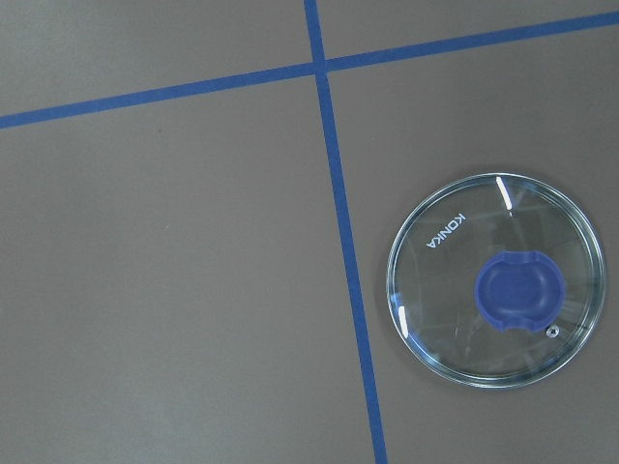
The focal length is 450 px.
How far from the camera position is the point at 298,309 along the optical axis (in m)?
0.377

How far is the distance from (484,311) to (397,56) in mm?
210

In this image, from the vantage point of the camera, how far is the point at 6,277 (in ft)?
1.267

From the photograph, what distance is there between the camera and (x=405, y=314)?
0.372 metres

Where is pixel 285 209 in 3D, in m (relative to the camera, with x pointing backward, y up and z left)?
(-0.373, 0.021, 0.020)

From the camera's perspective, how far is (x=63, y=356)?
387mm

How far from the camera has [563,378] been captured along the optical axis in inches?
14.55

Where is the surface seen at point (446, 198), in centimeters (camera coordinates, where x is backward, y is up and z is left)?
(-36.5, 2.9, -11.1)

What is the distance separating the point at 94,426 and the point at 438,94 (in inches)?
15.95

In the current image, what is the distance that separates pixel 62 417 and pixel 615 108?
0.529m

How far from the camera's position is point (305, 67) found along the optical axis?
366 millimetres

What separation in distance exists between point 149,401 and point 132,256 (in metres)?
0.126

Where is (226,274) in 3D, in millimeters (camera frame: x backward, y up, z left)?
(-378, -34, 70)

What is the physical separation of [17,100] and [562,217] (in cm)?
46.0

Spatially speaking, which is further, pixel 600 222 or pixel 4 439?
pixel 4 439

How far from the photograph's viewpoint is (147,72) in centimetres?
37.2

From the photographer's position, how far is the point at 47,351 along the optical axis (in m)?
0.388

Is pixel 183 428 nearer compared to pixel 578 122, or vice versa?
pixel 578 122

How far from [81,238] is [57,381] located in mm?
127

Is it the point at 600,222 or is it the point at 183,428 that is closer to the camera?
the point at 600,222

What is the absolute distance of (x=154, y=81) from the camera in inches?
14.64
